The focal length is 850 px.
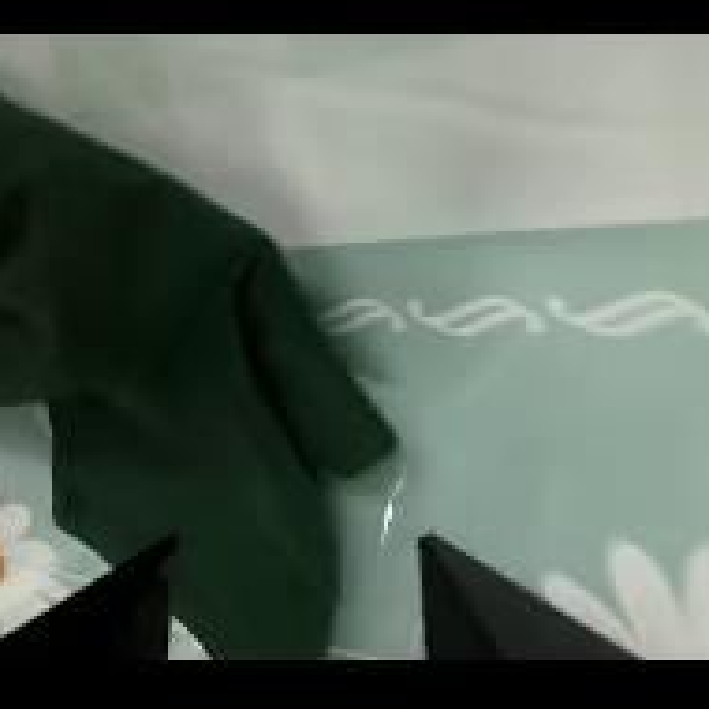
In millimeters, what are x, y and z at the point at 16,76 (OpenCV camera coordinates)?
(-100, -83, 253)

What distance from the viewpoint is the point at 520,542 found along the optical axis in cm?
22.3

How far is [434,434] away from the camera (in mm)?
224

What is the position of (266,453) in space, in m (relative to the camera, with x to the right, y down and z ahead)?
(-0.026, 0.029, 0.249)

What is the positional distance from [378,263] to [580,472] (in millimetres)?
70

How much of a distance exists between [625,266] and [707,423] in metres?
0.038

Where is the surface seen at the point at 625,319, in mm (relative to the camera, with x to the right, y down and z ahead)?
(58, -7, 188)

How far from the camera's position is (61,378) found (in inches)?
10.61

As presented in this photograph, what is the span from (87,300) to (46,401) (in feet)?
0.199

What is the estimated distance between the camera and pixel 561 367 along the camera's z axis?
0.654ft

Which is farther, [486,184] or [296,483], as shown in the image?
[296,483]

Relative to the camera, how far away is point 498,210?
194mm

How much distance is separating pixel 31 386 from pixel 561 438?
0.569 feet

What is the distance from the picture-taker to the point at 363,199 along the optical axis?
0.690 ft

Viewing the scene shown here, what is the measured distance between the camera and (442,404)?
0.220 m

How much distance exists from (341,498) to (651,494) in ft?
0.288

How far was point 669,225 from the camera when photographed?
177 mm

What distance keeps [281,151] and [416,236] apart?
41mm

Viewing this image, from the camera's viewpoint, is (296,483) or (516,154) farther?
(296,483)

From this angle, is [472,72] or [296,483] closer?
[472,72]

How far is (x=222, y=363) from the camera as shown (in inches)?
9.60
